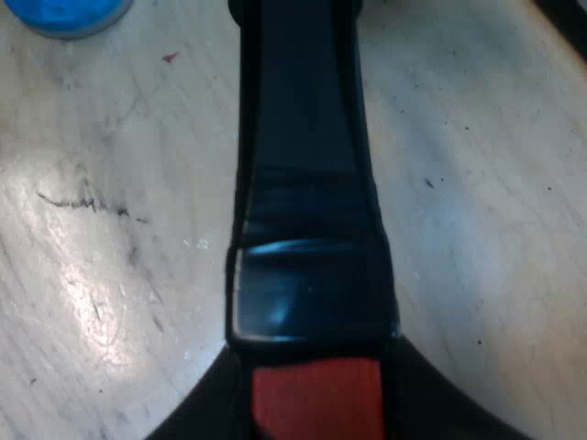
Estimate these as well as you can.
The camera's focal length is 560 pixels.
Length of the straight line joining point (269, 163) and point (204, 15) (cm)? ~14.3 centimetres
Could you work out the distance between point (359, 214) and point (198, 49) (cm)? They're about 14.3 centimetres apart.
What's the camera depth reading for point (204, 15) (cm)? It's about 21.1 centimetres away.
Find the distance between point (452, 218) and point (474, 366). Give it in cm. Roughly 4.8 centimetres.
